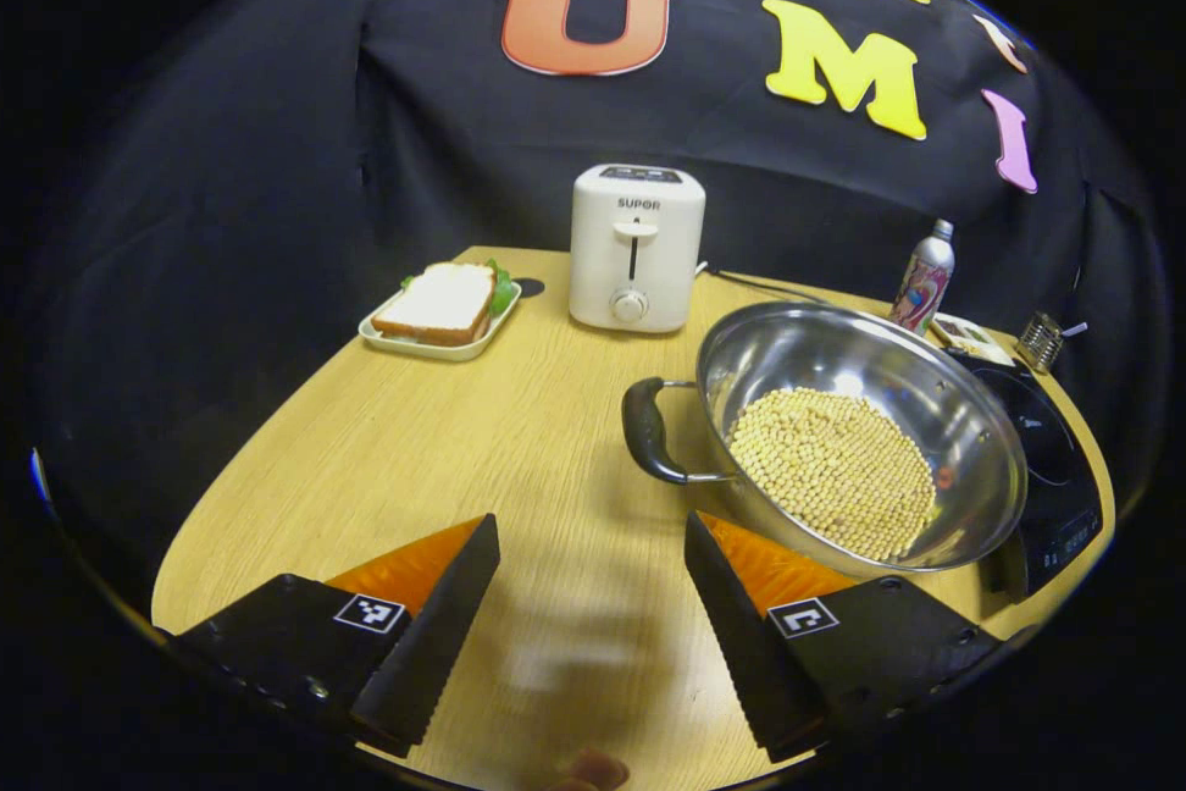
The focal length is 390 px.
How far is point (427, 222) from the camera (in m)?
0.578
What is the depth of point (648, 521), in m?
0.204
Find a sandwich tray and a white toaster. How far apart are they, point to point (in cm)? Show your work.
Sandwich tray: pixel (454, 354), depth ≈ 31.0 cm
White toaster: pixel (638, 204), depth ≈ 28.9 cm
Difference in the image plane ≈ 20.5 cm
Depth difference = 31.0 - 28.9 = 2.1 cm
Distance = sqrt(difference in the image plane^2 + depth difference^2) = sqrt(20.5^2 + 2.1^2) = 20.6 cm
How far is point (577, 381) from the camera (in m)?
0.308
